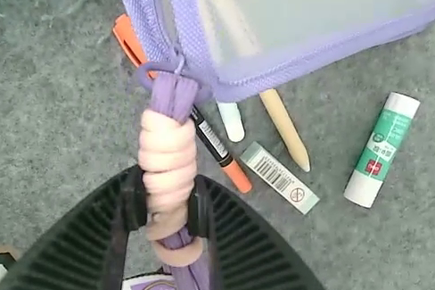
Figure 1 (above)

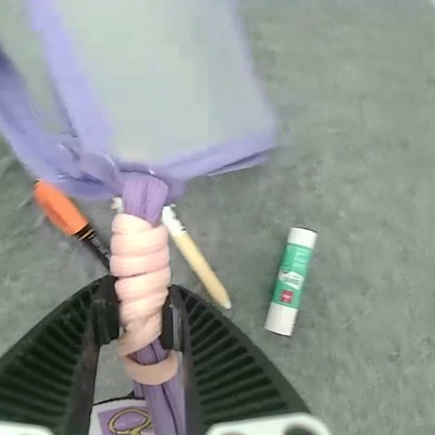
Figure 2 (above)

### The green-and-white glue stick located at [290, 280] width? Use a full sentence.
In reality, the green-and-white glue stick located at [290, 280] is 0.02m wide.

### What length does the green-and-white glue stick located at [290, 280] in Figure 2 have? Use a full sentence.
Measured along its longest side, the green-and-white glue stick located at [290, 280] in Figure 2 is about 0.08m.

